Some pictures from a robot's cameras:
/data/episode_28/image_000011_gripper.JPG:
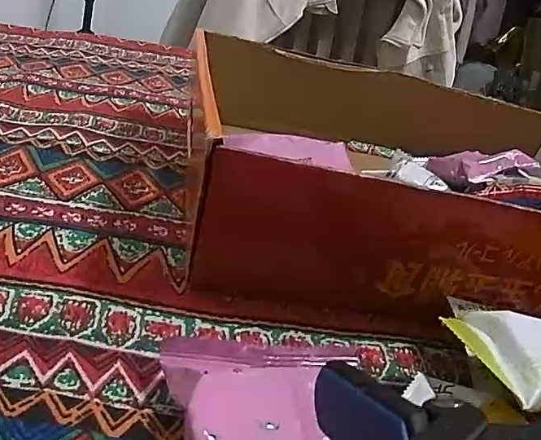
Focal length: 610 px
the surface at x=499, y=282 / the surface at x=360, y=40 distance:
101.3 cm
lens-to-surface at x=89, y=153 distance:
36.3 cm
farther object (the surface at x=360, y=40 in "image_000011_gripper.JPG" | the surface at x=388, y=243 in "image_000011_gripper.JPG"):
the surface at x=360, y=40 in "image_000011_gripper.JPG"
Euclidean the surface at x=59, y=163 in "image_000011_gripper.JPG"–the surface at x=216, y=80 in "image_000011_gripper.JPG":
15.1 cm
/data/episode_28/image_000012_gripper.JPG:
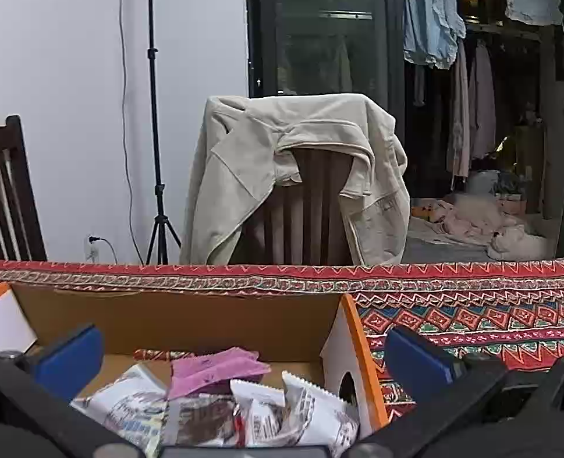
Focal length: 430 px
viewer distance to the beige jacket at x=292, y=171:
108.3 cm
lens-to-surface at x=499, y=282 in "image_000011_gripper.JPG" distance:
28.3 cm
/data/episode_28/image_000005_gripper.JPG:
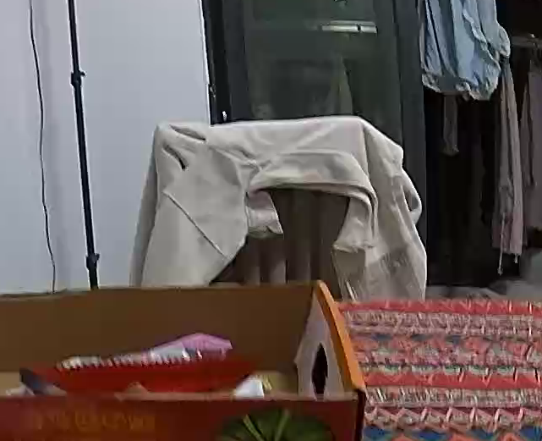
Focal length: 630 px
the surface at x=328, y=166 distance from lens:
120.1 cm
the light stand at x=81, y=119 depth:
182.4 cm
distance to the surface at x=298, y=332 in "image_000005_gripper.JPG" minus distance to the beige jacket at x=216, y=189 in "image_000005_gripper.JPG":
-74.0 cm
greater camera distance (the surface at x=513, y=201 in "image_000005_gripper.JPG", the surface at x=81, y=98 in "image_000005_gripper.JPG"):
the surface at x=513, y=201 in "image_000005_gripper.JPG"
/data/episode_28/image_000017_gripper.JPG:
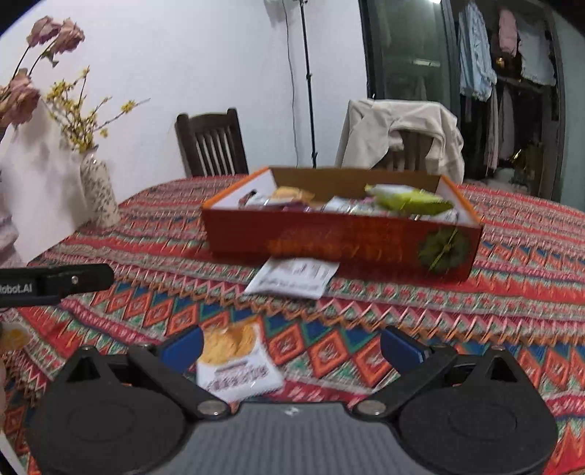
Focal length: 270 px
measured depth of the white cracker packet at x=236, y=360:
19.2 cm
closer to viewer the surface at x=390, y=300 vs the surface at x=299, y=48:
the surface at x=390, y=300
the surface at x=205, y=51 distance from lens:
84.3 cm
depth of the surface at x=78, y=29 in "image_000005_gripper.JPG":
181.2 cm
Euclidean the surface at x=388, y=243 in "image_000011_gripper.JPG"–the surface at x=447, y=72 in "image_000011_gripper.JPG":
107.0 cm
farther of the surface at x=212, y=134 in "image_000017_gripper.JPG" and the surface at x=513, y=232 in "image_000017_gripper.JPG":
the surface at x=212, y=134 in "image_000017_gripper.JPG"
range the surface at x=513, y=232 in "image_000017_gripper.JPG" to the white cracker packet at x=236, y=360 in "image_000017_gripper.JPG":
46.9 cm
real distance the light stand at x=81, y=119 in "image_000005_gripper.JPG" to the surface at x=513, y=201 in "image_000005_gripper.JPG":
217.0 cm
